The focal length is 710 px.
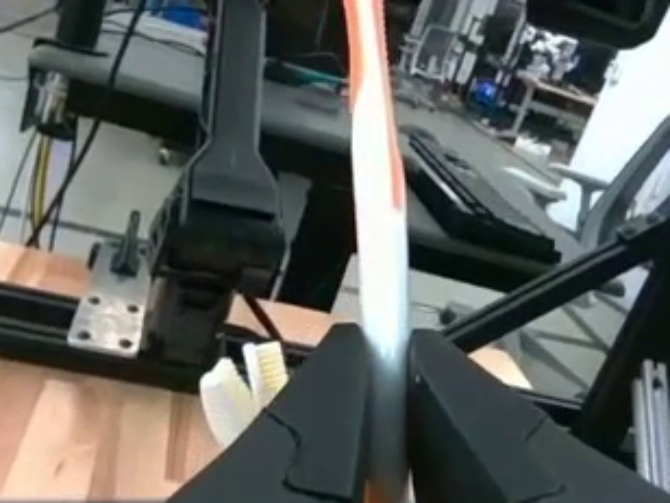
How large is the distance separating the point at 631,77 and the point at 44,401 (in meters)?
3.93

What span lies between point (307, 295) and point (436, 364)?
0.80 metres

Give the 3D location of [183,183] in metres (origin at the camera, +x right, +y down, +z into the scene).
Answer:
(-0.102, -0.045, 0.470)

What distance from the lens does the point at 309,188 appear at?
33.09 inches

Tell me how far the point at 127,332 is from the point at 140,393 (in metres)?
0.05

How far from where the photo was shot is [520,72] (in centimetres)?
461.7

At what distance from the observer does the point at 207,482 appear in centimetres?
6.2

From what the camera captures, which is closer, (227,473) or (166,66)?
(227,473)

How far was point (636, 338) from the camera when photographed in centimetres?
57.2

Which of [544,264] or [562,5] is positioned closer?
[562,5]

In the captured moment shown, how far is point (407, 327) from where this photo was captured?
0.10 m

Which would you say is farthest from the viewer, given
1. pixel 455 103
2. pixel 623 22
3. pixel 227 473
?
pixel 455 103

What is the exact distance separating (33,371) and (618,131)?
385.5 centimetres

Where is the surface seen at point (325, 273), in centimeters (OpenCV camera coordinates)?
(-1.3, 2.7, 88.3)

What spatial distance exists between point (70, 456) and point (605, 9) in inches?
14.72

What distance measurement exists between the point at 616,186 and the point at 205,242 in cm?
200.0

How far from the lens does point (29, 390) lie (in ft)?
1.52

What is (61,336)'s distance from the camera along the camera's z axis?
504mm

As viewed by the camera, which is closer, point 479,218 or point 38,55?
point 38,55

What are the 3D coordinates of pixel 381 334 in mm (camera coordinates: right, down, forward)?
(6, 11, 94)

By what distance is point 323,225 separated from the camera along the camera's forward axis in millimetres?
859

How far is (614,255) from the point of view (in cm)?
53.5

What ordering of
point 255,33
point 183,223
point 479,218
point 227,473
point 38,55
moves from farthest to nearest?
point 479,218 → point 38,55 → point 255,33 → point 183,223 → point 227,473
